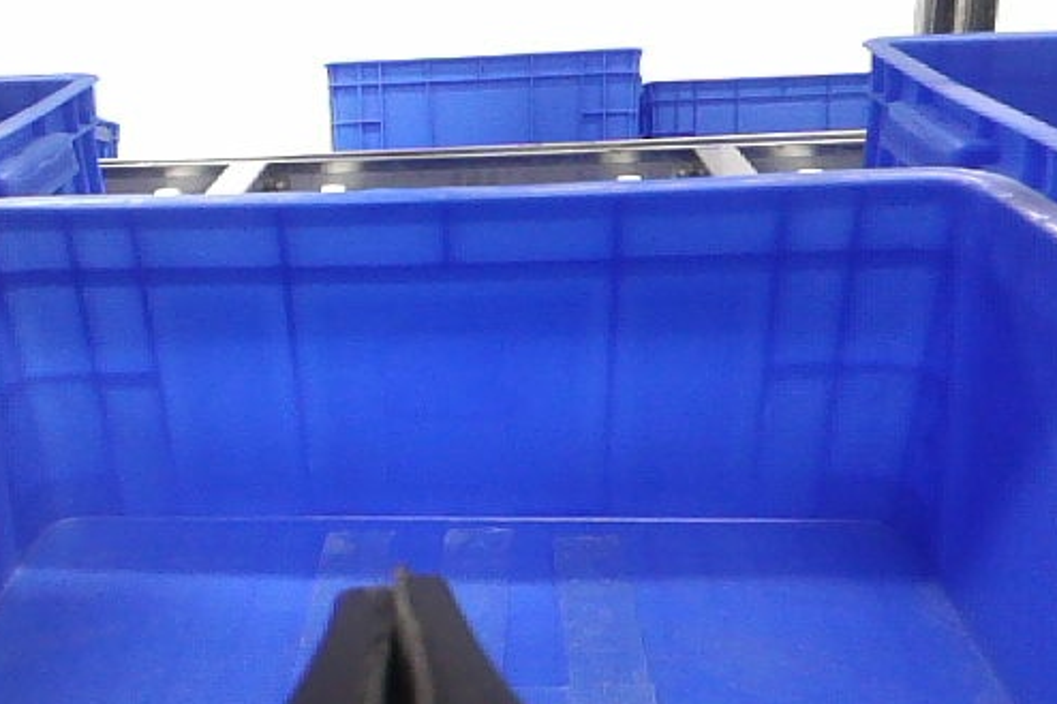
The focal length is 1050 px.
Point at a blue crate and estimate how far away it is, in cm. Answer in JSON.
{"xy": [555, 97], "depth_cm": 144.1}
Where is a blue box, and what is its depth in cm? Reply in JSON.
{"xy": [35, 125], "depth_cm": 65.6}
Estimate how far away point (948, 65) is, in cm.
69.6
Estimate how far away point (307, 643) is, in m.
0.430
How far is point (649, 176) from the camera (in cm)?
108.8
